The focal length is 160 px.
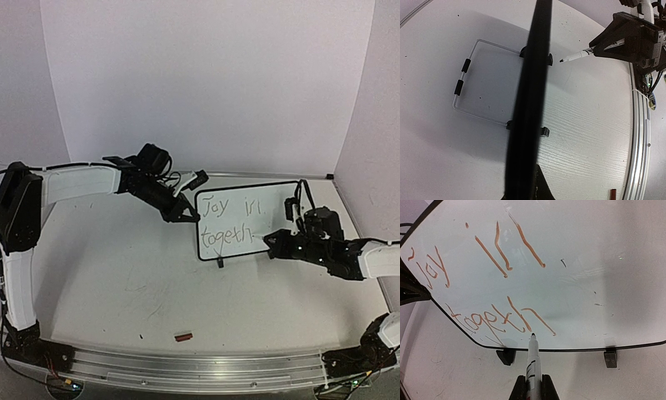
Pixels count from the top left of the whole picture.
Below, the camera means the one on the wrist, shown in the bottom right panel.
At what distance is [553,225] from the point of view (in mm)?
82

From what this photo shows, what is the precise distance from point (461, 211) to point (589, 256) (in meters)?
0.089

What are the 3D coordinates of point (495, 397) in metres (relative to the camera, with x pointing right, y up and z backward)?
(-0.063, -0.163, -0.227)

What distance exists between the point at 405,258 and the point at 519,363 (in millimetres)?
221

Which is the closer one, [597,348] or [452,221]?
[452,221]

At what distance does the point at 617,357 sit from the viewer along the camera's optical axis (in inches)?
6.68

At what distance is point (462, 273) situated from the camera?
13.7 cm

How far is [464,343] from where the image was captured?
0.318 m

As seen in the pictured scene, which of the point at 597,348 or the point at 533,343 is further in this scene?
the point at 597,348

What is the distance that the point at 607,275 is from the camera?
9.8 centimetres

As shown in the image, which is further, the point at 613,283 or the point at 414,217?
the point at 414,217

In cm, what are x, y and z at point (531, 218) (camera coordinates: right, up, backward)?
(-0.1, 4.6, -8.2)

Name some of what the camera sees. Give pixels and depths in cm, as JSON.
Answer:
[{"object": "marker", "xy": [533, 360], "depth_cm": 10.7}]

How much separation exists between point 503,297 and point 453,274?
5.6cm

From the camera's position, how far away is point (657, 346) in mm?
153

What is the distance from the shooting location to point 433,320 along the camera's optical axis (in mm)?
432

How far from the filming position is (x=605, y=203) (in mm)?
66

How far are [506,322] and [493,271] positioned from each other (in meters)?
0.070
